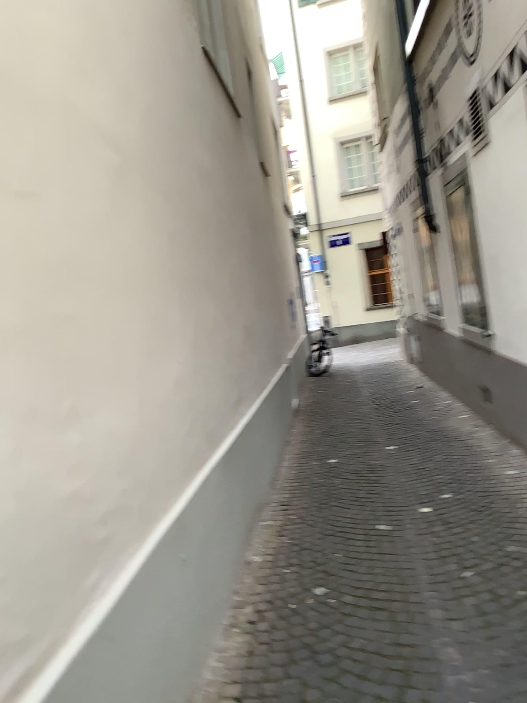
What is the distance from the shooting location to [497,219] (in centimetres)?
468

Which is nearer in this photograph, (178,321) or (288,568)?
(178,321)

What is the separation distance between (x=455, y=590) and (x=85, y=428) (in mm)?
2076

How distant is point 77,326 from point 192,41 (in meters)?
3.27

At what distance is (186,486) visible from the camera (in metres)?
2.63

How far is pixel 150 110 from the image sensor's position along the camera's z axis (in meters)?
2.78

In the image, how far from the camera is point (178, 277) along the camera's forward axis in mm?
2926

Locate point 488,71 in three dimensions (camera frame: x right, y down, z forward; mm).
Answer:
(1624, -2015, 4246)

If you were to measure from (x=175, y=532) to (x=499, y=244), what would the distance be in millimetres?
3626

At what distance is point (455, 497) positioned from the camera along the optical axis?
4082mm

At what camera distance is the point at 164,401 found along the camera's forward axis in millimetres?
2510

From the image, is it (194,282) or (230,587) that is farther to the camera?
(194,282)

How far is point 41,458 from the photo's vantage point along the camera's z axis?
4.89 feet

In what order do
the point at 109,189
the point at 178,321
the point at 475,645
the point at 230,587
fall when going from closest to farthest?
the point at 109,189 < the point at 475,645 < the point at 178,321 < the point at 230,587

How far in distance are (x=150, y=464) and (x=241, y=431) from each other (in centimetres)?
172

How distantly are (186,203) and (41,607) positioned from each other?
234 centimetres

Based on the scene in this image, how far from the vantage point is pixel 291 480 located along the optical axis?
488cm

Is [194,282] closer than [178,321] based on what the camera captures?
No

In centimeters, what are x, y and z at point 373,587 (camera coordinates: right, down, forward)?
(56, 122, 300)

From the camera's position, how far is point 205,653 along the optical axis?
96.8 inches

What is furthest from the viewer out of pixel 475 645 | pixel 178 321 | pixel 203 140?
pixel 203 140

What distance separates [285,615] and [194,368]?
1.29m

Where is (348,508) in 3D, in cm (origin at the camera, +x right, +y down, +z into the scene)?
(60, 113, 416)
